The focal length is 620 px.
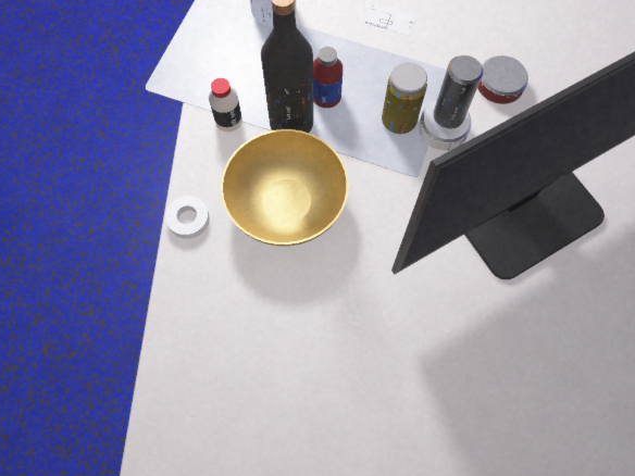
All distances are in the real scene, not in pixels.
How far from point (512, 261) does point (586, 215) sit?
151 millimetres

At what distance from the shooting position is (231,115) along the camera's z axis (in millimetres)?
1002

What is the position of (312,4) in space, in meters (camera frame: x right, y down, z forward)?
(-0.010, -0.442, 1.147)

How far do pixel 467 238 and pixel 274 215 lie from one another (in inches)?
12.17

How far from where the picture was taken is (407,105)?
0.957 metres

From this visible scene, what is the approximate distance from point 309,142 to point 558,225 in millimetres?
420

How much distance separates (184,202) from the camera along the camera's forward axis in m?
0.980

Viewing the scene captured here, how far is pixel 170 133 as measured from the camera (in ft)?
5.831

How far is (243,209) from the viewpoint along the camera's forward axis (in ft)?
3.202

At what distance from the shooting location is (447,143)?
1008mm

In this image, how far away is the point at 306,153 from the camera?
100.1 cm

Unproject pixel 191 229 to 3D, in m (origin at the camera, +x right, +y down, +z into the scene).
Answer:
(-0.195, -0.013, 0.964)

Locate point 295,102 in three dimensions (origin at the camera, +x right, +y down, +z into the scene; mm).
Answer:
(-34, -207, 934)

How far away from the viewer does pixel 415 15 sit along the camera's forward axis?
3.732 ft

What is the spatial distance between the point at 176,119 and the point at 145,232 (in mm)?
358

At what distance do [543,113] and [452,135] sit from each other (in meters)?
0.414

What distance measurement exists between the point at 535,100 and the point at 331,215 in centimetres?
43.4

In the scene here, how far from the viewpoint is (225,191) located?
95.1 cm
